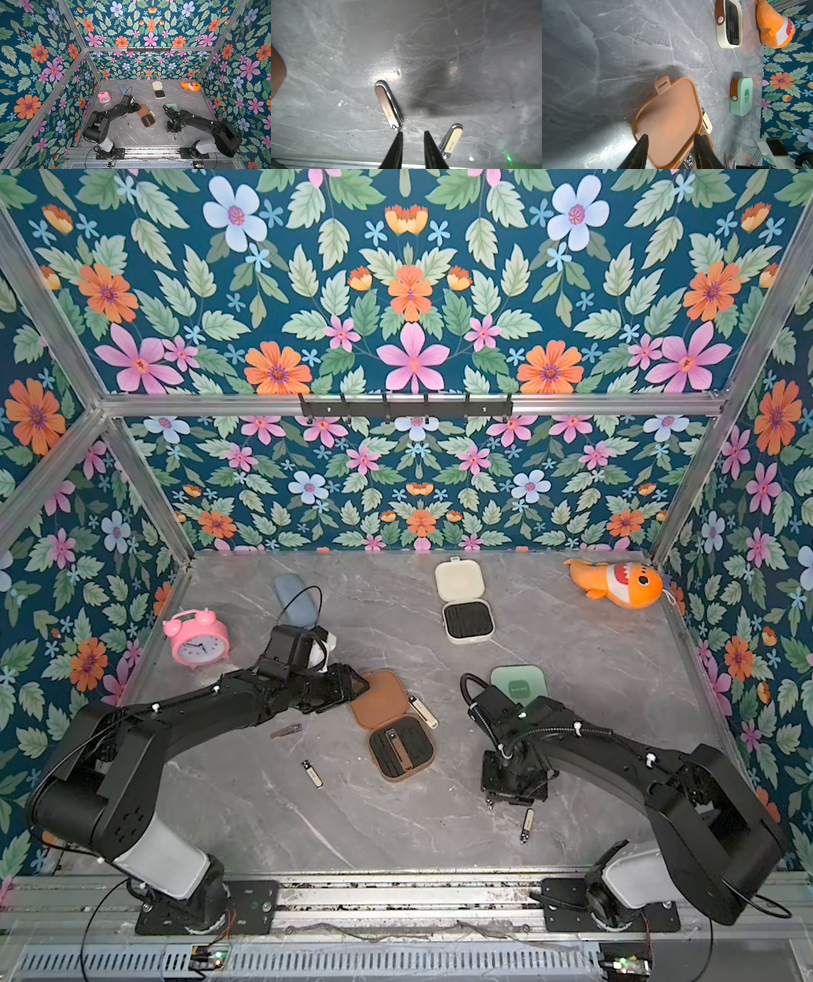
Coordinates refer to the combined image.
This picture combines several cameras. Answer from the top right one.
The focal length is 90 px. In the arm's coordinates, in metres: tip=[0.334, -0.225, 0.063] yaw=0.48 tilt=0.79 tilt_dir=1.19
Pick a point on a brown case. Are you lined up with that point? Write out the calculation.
Brown case: at (669, 117)
Spot straight below the gripper: (657, 127)
Error right in the image ≈ 0.018 m
Error up in the image ≈ 0.010 m
Image right, in the arm's axes = (cos(yaw), sin(yaw)) = (cos(0.48), sin(0.48)) = (0.887, 0.462)
Image up, in the arm's axes = (-sin(yaw), cos(yaw)) = (-0.462, 0.887)
Move = error right × image right + error up × image up = 0.018 × (0.887, 0.462) + 0.010 × (-0.462, 0.887) = (0.011, 0.017) m
New position = tip + move = (0.334, -0.225) + (0.011, 0.017) = (0.345, -0.208) m
Length of the move = √(0.011² + 0.017²) = 0.02025 m
Lined up (within 0.02 m)? 0.02025 ≥ 0.02, so no
